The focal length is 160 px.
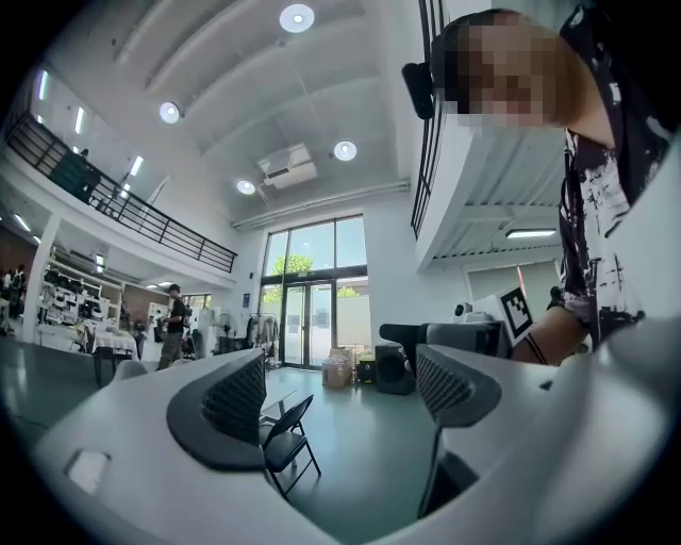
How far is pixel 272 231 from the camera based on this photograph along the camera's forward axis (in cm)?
577.6

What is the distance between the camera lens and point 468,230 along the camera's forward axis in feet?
7.699

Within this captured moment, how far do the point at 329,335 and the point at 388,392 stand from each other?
219.6 centimetres

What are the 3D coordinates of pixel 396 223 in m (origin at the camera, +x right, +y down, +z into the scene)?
(1.512, -1.318, 4.302)

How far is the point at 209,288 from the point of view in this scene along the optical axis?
5720 millimetres

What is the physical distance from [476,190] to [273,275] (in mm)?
5573

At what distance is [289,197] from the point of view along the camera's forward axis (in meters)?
5.408

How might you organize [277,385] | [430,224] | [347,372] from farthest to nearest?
[347,372] → [430,224] → [277,385]

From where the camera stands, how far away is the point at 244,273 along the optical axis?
5.259 m

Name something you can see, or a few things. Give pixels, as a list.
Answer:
- black folding chair (288,435)

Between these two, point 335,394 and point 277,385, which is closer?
point 277,385

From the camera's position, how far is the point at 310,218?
5175 mm

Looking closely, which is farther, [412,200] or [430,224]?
[412,200]

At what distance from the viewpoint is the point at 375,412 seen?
5.856 feet

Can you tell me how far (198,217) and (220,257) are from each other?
5.171ft

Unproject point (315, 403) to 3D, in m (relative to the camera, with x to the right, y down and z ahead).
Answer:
(-0.432, 2.136, 2.089)

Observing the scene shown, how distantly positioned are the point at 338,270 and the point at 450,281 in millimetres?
2981

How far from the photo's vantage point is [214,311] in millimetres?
4623
